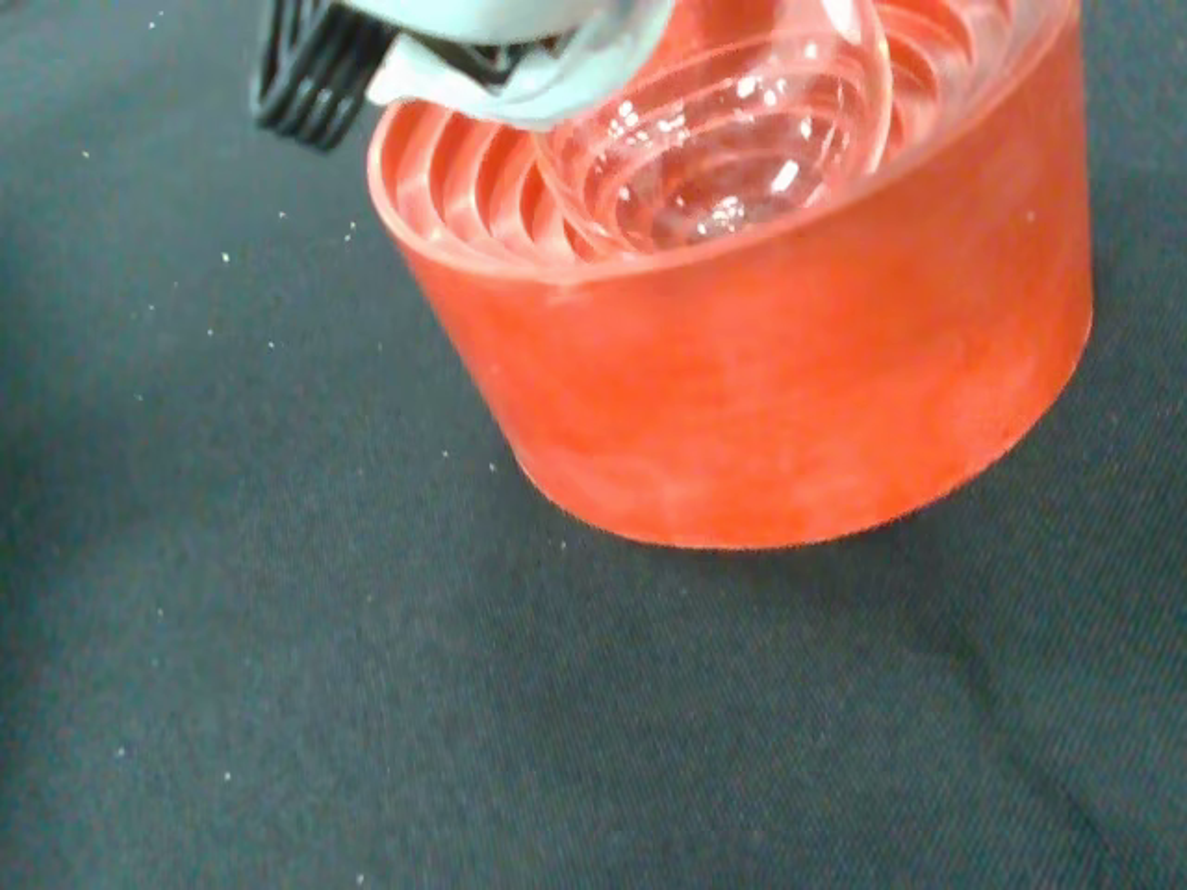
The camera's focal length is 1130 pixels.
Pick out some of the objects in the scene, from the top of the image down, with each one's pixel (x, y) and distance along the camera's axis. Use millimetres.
- clear plastic cup: [744, 114]; 156 mm
- red plastic container: [842, 366]; 130 mm

